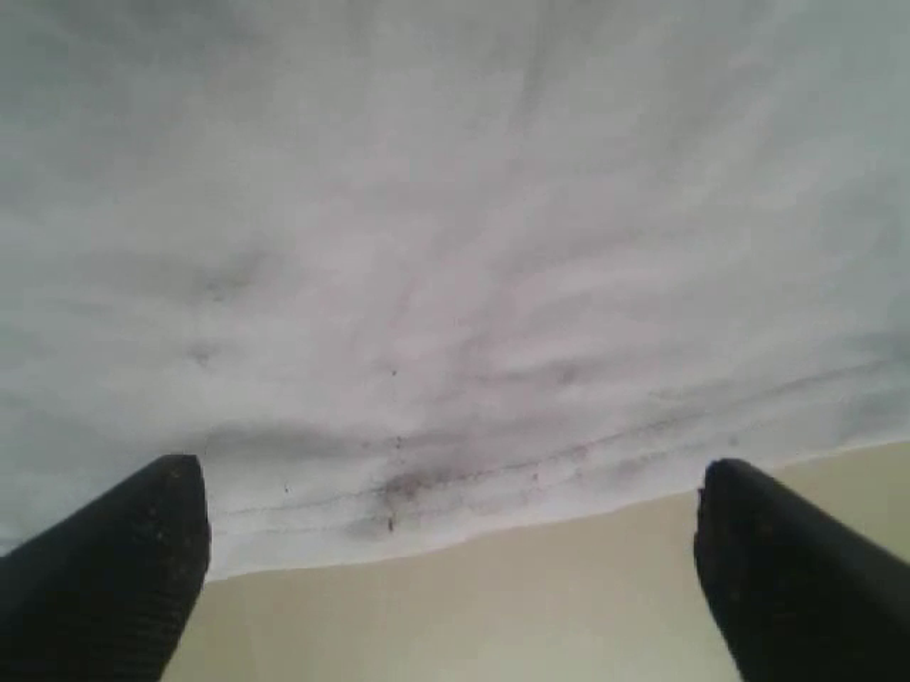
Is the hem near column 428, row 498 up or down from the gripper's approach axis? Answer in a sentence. In the gripper's frame, the vertical direction toward the hem near column 428, row 498 is down.
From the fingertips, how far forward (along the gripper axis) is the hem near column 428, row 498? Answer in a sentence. To be level with the hem near column 428, row 498, the gripper must still advance 0.06 metres.
